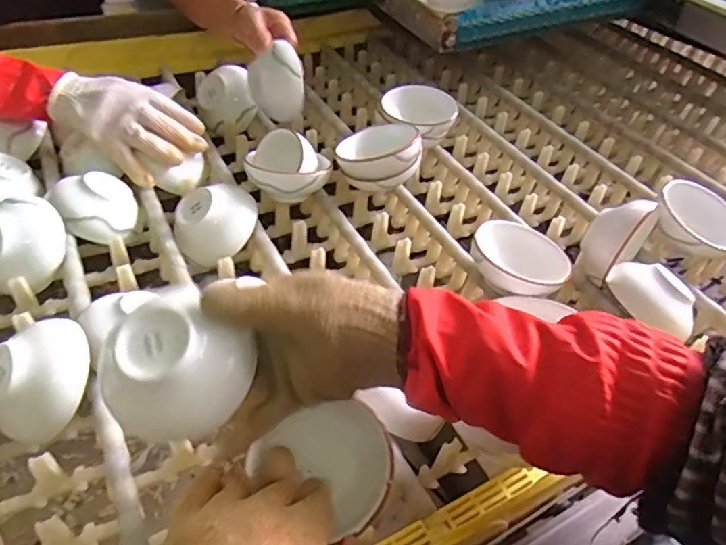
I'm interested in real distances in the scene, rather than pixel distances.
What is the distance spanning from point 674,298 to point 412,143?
1.124 ft

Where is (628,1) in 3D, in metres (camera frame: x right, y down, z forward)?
(0.436, -0.445, 0.862)

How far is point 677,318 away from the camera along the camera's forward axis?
54.5cm

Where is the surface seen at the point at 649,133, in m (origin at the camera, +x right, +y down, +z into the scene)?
(0.501, -0.243, 0.918)

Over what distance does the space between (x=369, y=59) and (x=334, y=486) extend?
2.773 feet

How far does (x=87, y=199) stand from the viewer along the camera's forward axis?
60.7cm

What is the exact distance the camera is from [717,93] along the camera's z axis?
0.94m

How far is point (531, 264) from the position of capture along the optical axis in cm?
60.9

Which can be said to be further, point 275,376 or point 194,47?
point 194,47

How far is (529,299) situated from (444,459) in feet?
0.63

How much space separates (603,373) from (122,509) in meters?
0.35

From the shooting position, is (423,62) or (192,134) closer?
(192,134)

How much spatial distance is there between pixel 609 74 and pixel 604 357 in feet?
3.23

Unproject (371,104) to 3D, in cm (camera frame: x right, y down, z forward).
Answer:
(1.5, -29.1, 91.2)

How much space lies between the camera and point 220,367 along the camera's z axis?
357mm

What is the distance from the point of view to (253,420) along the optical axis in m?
0.39

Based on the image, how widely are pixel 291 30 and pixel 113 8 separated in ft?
1.50

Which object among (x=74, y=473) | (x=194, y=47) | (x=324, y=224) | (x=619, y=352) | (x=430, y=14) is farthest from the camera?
(x=194, y=47)

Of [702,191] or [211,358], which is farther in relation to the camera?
[702,191]

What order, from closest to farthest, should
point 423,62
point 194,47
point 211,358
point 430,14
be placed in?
1. point 211,358
2. point 430,14
3. point 194,47
4. point 423,62

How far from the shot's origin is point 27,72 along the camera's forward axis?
0.66 meters

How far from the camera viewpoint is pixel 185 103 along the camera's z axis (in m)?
0.86

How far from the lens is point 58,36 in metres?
0.90
